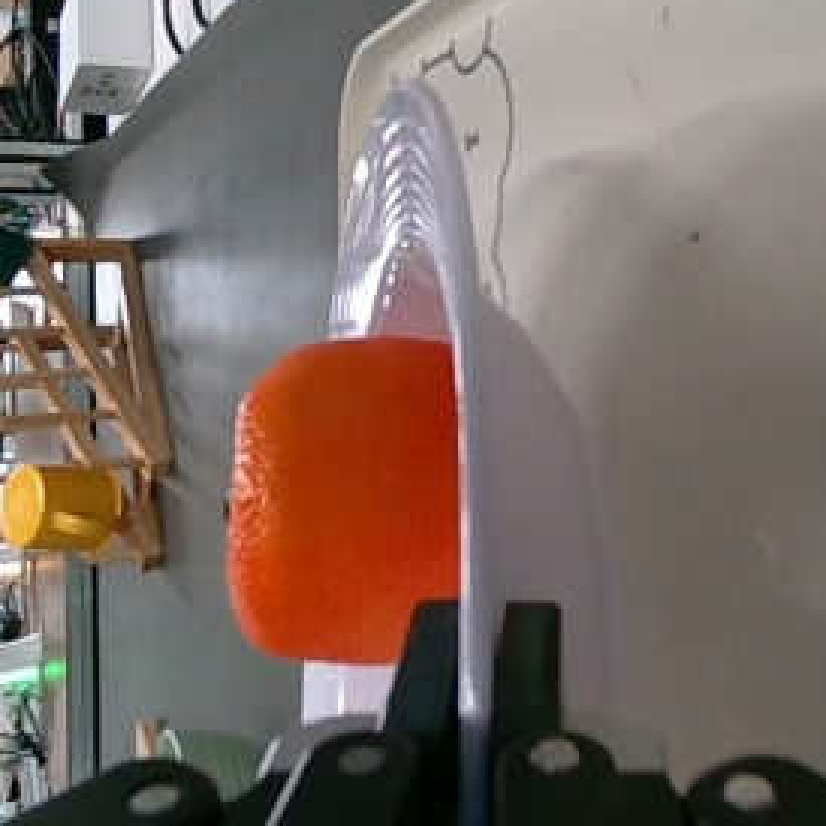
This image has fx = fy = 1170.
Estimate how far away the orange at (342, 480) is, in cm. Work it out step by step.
Actual size ≈ 5.8 cm
Edges: (342, 342), (342, 661)
Apparent size = 661 - 342 = 319 px
Distance from the camera = focal length · actual size / apparent size = 1170 · 5.8 / 319 = 21.3 cm
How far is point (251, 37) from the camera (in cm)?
61.8
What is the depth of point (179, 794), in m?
0.114
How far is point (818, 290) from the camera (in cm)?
19.9
